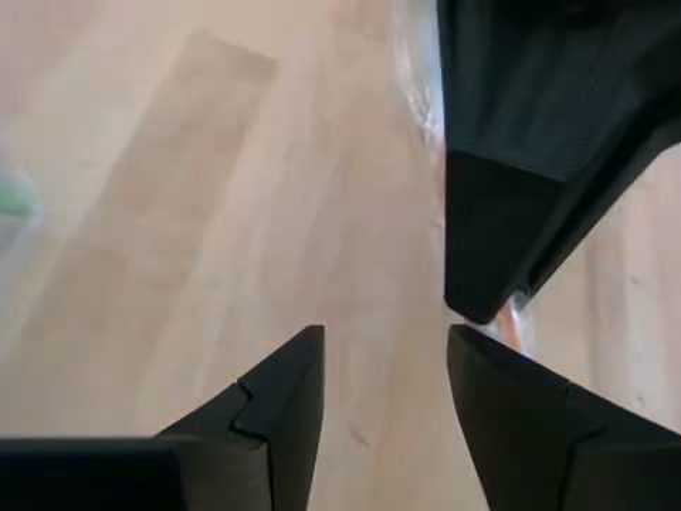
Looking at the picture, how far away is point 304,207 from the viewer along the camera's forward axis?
0.216 m

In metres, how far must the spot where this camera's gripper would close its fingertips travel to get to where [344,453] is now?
0.085

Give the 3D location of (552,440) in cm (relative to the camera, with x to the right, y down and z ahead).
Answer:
(2.9, 2.5, 6.2)

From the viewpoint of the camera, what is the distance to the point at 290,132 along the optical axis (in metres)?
0.233

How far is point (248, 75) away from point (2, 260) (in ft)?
0.469

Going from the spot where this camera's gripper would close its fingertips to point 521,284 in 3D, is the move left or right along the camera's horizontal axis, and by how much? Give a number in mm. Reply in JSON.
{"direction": "right", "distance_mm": 30}

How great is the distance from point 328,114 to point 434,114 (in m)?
0.063

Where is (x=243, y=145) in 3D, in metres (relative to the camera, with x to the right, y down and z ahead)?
(-0.047, -0.053, 0.223)

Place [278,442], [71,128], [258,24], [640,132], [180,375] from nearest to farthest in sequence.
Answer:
[278,442] → [640,132] → [180,375] → [71,128] → [258,24]

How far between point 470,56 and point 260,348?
5.26 inches

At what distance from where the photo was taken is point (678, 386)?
220 mm

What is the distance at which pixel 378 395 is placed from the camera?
18.6cm

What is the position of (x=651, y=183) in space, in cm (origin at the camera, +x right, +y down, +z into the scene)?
(19.1, -4.4, 28.0)

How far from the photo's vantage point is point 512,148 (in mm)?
88

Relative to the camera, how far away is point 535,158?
8.6 centimetres

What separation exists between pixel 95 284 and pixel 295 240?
0.083 m

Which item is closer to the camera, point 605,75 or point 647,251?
point 605,75

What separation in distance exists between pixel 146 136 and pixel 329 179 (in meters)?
0.087

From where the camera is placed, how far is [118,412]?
0.533 feet

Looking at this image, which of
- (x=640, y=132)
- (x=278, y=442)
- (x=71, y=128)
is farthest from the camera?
(x=71, y=128)

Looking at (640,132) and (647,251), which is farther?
(647,251)

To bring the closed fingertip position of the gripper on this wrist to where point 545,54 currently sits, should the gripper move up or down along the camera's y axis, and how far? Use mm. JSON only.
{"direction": "up", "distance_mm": 56}

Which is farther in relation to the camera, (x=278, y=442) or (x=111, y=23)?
(x=111, y=23)

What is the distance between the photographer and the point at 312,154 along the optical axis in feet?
0.755

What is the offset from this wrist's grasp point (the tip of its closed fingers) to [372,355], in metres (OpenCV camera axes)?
(0.003, 0.022, 0.083)

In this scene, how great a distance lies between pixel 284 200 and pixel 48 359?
0.370 ft

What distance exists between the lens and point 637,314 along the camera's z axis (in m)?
0.233
